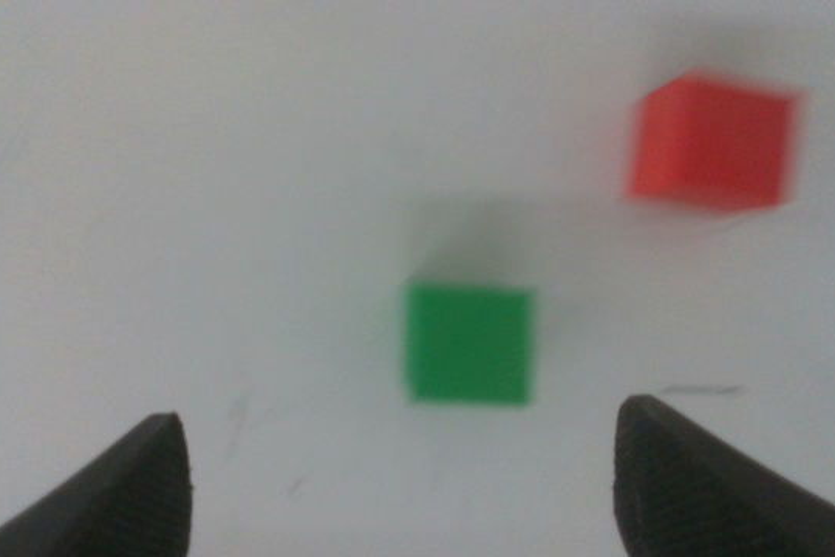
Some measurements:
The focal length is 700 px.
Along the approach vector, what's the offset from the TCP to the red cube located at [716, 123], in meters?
Around 0.18m
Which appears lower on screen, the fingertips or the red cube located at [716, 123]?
The fingertips
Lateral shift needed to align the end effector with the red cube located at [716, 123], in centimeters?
Right 13cm
